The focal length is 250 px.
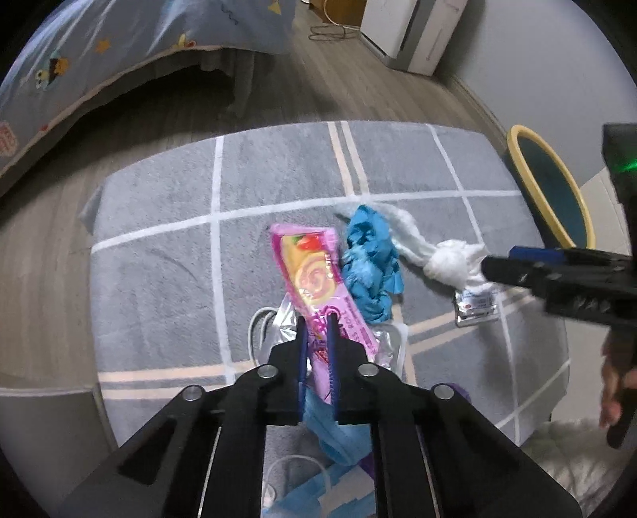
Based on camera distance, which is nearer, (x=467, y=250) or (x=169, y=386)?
(x=169, y=386)

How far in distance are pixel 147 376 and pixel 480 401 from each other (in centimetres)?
28.1

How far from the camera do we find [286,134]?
220 mm

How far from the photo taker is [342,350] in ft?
0.307

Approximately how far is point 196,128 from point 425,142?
0.546 meters

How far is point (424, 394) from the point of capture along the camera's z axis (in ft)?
0.228

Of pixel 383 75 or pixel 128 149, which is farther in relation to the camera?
pixel 383 75

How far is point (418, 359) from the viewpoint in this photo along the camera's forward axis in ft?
0.560

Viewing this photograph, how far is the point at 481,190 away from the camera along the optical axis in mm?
233

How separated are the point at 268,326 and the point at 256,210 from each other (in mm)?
92

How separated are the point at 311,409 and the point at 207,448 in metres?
0.087

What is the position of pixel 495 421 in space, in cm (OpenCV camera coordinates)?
(17.0, 15.3, 15.2)

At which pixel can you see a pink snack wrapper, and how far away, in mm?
(309,271), 146 mm

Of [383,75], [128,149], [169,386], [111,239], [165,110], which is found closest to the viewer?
[169,386]

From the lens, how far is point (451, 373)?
16.8 cm

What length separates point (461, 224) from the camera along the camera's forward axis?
0.214 meters

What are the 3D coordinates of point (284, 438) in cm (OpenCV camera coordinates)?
(-2.5, 12.4, 14.0)

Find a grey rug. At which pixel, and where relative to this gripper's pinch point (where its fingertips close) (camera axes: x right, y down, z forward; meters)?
(159, 247), offset (-0.131, -0.048, 0.041)

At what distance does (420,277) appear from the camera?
0.192 meters
